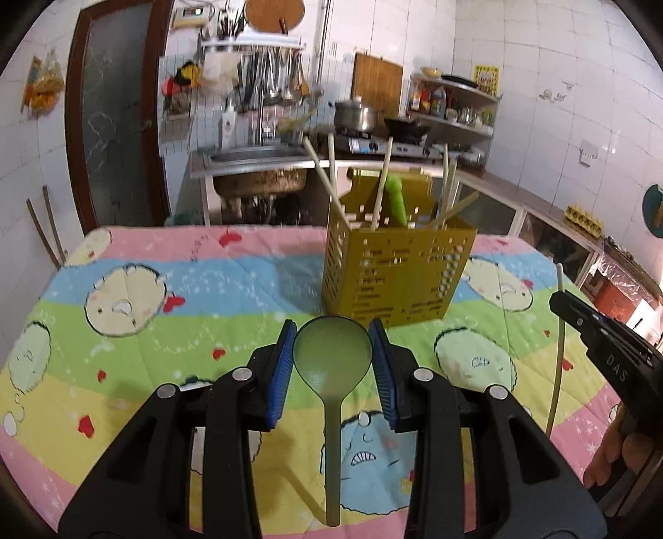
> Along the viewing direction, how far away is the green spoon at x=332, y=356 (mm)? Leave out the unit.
110
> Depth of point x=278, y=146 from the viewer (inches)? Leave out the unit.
50.5
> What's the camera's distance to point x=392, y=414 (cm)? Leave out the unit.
6.6
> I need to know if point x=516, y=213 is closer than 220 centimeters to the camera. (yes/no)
Yes.
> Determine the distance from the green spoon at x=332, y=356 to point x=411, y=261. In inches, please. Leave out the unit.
6.3
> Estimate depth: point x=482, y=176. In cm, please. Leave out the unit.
145.9
